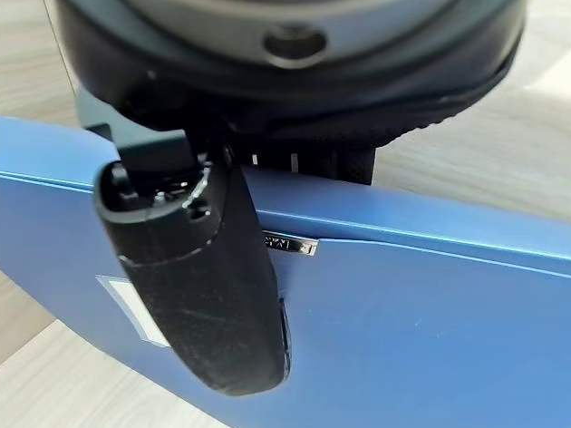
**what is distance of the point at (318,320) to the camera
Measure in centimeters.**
10.3 cm

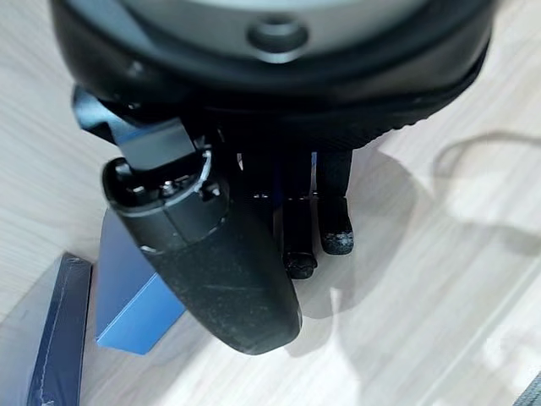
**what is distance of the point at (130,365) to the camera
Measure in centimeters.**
19.5 cm

